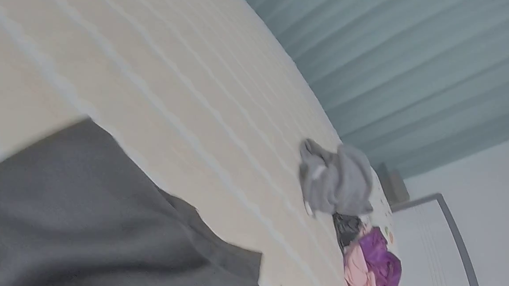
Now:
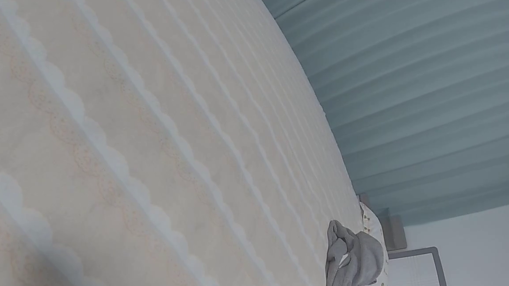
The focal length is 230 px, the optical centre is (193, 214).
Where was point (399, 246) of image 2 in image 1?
[401, 199]
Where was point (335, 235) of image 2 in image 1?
[308, 151]
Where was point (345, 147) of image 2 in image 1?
[327, 102]
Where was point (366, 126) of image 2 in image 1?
[345, 76]
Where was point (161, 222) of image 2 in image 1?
[28, 45]
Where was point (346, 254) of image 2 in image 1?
[322, 165]
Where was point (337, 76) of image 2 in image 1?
[306, 30]
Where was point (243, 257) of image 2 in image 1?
[142, 101]
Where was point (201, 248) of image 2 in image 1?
[74, 73]
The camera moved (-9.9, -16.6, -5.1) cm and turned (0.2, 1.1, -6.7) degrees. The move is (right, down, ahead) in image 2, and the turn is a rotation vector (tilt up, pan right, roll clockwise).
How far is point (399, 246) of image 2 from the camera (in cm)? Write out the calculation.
Match in image 1: (401, 199)
Lens distortion: too large to triangulate
Depth by eye ~ 123.3 cm
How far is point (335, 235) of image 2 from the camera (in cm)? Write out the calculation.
Match in image 1: (308, 151)
Lens distortion: too large to triangulate
Depth by eye ~ 54.6 cm
